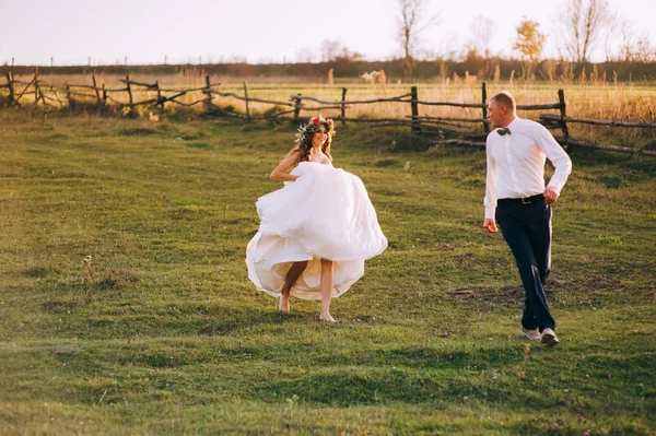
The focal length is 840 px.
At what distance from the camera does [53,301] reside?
8.97m

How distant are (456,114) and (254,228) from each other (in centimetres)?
963

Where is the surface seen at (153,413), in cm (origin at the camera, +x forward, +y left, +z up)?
(542, 113, -127)

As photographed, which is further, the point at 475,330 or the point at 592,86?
the point at 592,86

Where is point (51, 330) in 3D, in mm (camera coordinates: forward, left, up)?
(7910, 2608, -1064)

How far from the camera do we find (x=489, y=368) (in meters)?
6.16

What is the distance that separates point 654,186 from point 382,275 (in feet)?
22.7

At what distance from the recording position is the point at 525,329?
6914mm

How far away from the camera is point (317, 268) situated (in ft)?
27.8

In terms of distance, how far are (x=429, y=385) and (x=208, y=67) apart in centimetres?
5460

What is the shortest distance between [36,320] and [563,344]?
499 centimetres

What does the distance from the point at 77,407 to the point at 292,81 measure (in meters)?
46.5

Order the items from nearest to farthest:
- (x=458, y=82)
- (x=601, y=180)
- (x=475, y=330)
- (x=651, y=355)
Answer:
(x=651, y=355) < (x=475, y=330) < (x=601, y=180) < (x=458, y=82)

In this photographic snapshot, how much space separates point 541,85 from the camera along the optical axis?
21500 millimetres

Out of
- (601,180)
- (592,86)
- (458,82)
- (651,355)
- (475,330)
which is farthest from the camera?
(458,82)

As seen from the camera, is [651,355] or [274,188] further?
[274,188]

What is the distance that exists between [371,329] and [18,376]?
10.1 feet

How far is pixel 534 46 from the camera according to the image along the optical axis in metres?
47.2

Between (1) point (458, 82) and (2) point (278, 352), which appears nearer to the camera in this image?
(2) point (278, 352)

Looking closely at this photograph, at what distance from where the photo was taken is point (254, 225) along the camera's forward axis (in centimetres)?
1334

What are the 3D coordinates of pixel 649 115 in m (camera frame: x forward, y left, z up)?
(17.33, -6.66, 2.13)

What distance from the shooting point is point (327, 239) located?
307 inches

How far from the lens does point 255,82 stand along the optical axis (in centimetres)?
4900
